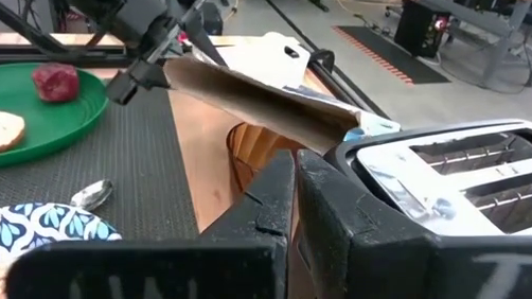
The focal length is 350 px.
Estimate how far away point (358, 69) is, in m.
2.94
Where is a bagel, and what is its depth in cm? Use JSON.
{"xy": [0, 123], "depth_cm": 45.4}
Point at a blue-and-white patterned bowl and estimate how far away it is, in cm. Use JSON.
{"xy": [2, 232], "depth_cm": 30.4}
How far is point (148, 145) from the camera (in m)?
0.48
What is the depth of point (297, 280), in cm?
25.2
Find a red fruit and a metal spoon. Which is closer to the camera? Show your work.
Red fruit: pixel (54, 75), depth ~ 52.9 cm
Metal spoon: pixel (90, 197), depth ~ 37.5 cm
Comparison: 37.5 < 52.9
Closer: metal spoon
